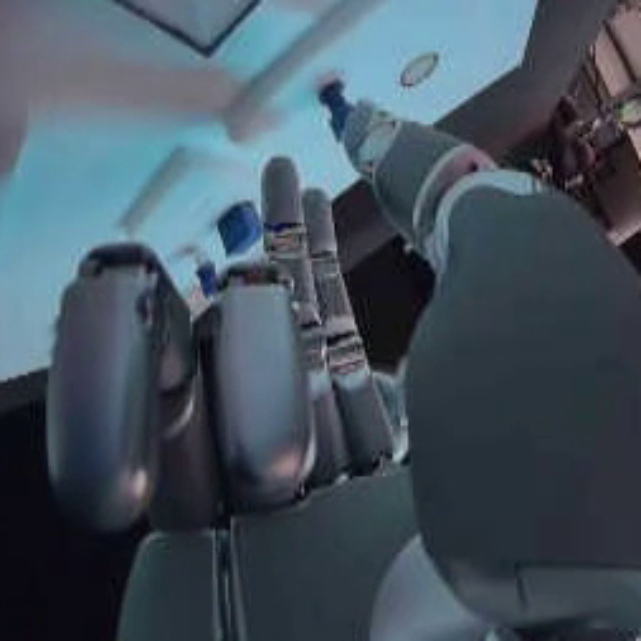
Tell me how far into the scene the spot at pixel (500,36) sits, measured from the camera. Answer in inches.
6.1in
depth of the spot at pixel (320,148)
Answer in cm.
18.2cm
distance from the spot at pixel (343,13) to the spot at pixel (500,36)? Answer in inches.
5.0in
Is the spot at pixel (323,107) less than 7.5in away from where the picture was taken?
yes
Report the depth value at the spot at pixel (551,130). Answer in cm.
45.1cm
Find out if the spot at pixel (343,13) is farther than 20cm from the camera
no
